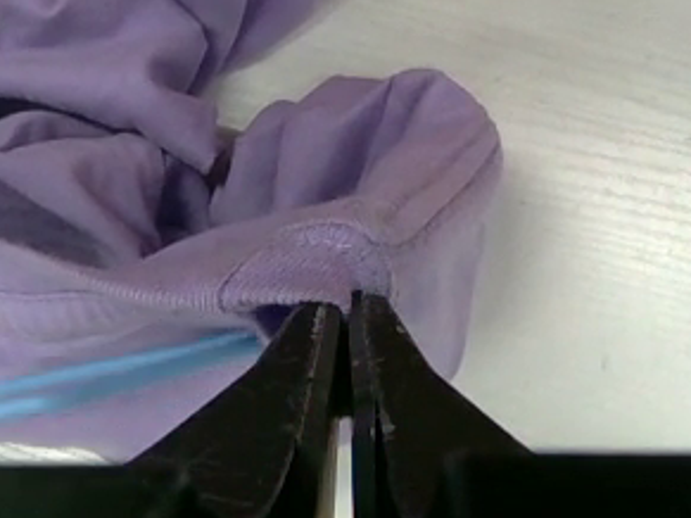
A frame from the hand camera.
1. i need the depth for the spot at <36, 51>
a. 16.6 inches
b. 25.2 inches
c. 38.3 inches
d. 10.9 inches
d
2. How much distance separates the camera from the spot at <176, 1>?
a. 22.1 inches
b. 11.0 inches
b
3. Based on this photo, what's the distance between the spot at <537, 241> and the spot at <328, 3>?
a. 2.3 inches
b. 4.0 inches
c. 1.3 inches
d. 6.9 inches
b
